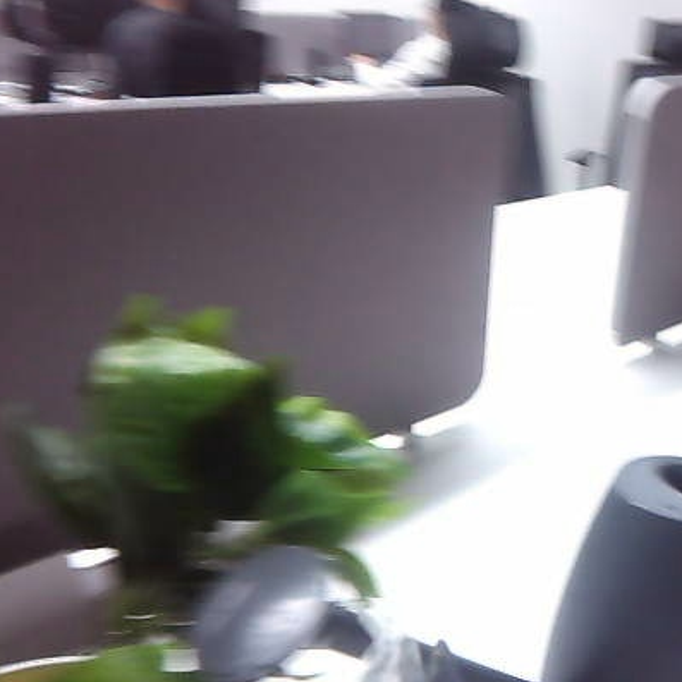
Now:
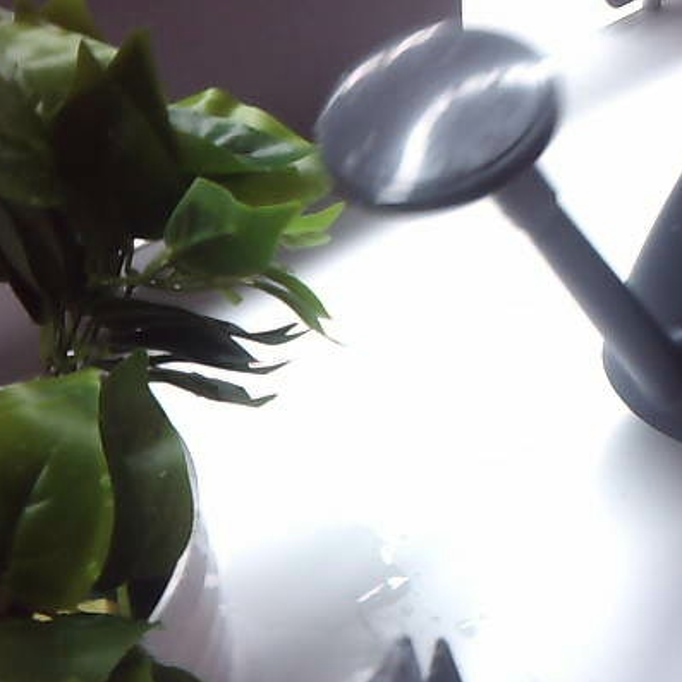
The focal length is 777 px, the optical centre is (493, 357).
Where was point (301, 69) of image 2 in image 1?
[355, 382]
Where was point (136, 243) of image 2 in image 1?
[230, 523]
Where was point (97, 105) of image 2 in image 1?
[230, 411]
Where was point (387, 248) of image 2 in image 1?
[412, 542]
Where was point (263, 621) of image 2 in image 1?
out of view
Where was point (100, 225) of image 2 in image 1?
[206, 506]
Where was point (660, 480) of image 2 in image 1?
out of view
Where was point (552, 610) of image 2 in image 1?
out of view
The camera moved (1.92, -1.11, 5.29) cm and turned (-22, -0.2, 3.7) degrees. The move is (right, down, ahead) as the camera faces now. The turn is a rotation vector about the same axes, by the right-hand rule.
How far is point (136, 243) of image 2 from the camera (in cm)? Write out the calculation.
In image 1: (230, 523)
Lens distortion: small
Corrected for the turn = (230, 523) rotated by (22, 0.2, -3.7) degrees = (237, 237)
Parallax in x = 237 - 136 = 101 px
Pixels from centre = 237 - 493 = -256 px
Depth = (focal length * move right - pixels from centre * move ahead) / parallax = (777 * 1.92 - (-256) * 5.29) / 101 = (1491.84 - (-1354.24)) / 101 = 2846.08 / 101 = 28.2 cm
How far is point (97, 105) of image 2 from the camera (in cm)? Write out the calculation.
In image 1: (230, 411)
Lens distortion: small
Corrected for the turn = (230, 411) rotated by (22, 0.2, -3.7) degrees = (216, 123)
Parallax in x = 216 - 97 = 119 px
Pixels from centre = 216 - 493 = -277 px
Depth = (focal length * move right - pixels from centre * move ahead) / parallax = (777 * 1.92 - (-277) * 5.29) / 119 = (1491.84 - (-1465.33)) / 119 = 2957.17 / 119 = 24.9 cm
